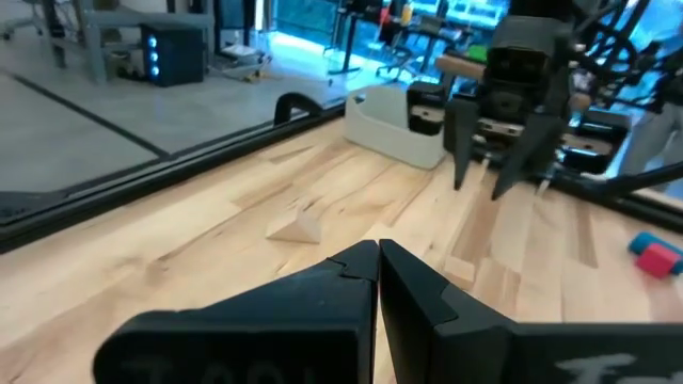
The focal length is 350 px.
Q: Need the left-right offset of the small wood wedge @ (300,226) wrt the fingertips. I need it in cm.
A: left 5.8 cm
Q: How much reach is still needed along the approach axis to get level with the small wood wedge @ (300,226)? I need it in cm.
A: 23.6 cm
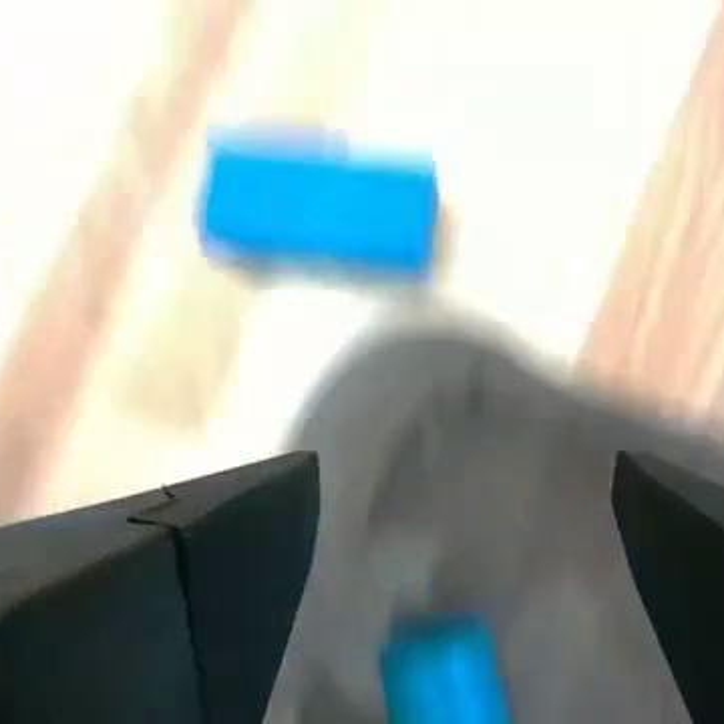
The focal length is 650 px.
Q: How much reach is still needed along the approach axis to get level with the blue block? I need it in cm.
A: 3.6 cm
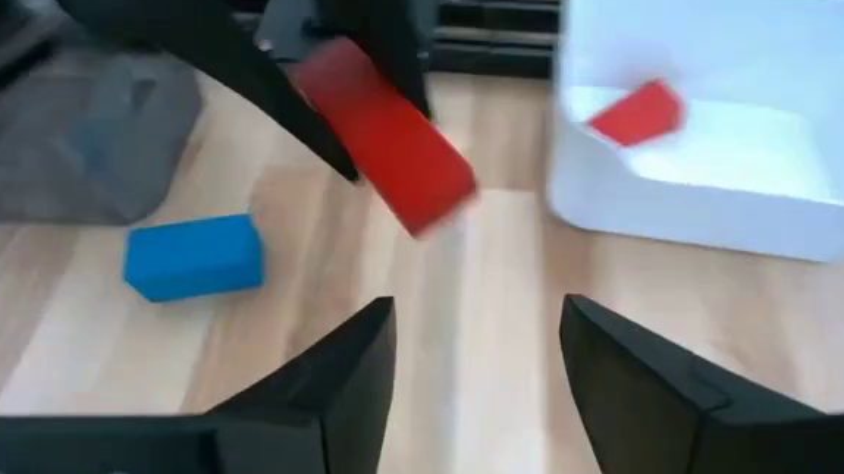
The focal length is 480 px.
Q: How much reach is still needed along the approach axis to get level with the held red block @ (385,135)? I need it in cm.
A: 5.4 cm
